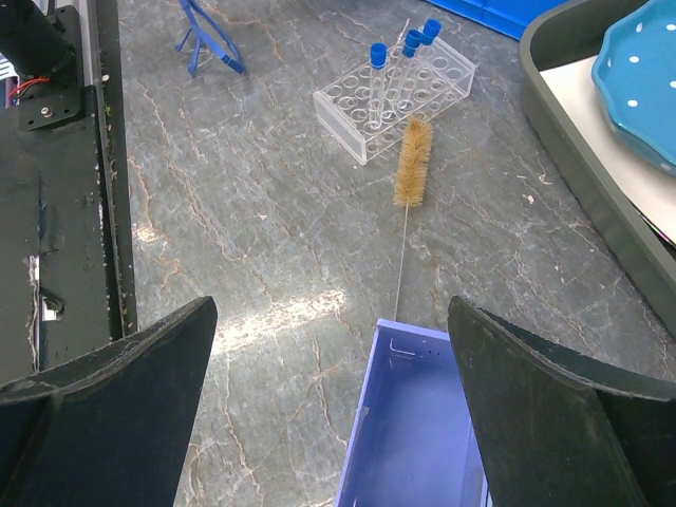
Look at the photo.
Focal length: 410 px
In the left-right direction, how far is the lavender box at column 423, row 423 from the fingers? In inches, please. It comes to 2.5 in right.
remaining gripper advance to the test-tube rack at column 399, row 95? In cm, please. 27.5 cm.
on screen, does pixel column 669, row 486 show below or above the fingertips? In the photo, pixel column 669, row 486 is below the fingertips.
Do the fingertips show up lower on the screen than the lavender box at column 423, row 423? No.
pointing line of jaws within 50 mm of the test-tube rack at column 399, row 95 No.
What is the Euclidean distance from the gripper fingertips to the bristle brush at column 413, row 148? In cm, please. 25.0 cm.
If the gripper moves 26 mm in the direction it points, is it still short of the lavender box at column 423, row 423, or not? No.
